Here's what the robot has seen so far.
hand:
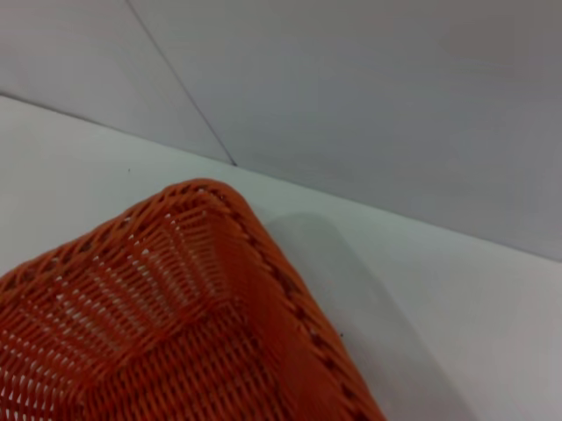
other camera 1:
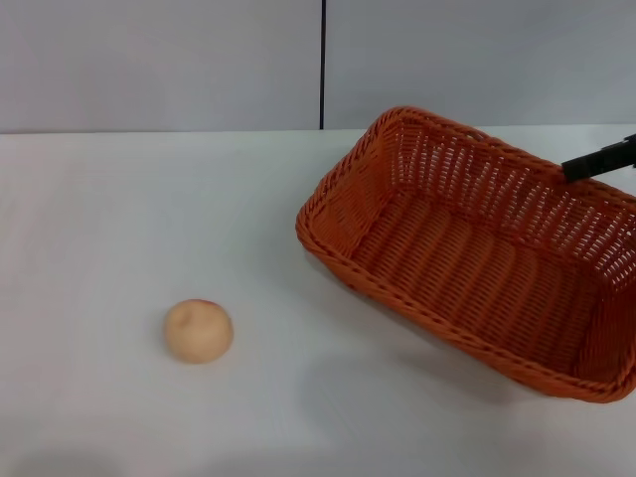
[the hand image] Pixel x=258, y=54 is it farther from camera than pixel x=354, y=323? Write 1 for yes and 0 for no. 0
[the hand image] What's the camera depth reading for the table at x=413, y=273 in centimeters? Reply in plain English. 33.9 cm or so.
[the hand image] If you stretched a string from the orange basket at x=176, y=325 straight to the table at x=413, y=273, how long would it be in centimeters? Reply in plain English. Looks like 16.0 cm.
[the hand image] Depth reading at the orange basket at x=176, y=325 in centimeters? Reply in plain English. 35.9 cm, roughly.
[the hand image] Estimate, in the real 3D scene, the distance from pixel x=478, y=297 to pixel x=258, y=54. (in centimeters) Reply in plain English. They're about 19.0 cm apart.
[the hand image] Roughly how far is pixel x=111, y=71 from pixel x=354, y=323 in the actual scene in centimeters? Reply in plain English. 25.0 cm
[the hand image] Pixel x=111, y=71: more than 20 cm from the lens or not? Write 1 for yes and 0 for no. 1
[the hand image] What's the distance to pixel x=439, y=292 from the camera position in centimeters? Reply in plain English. 32.7 cm, roughly.
